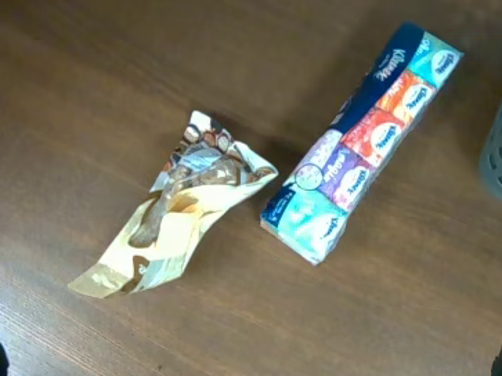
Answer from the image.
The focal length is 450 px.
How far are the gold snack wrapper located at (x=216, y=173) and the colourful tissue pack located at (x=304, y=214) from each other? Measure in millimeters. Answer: Best guess: 94 millimeters.
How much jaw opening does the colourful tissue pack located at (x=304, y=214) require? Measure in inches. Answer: That'd be about 2.6 inches.
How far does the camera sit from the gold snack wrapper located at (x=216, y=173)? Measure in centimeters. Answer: I'd say 43.2 centimeters.
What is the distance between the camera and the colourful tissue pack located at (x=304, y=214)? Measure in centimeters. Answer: It's roughly 41.9 centimeters from the lens.
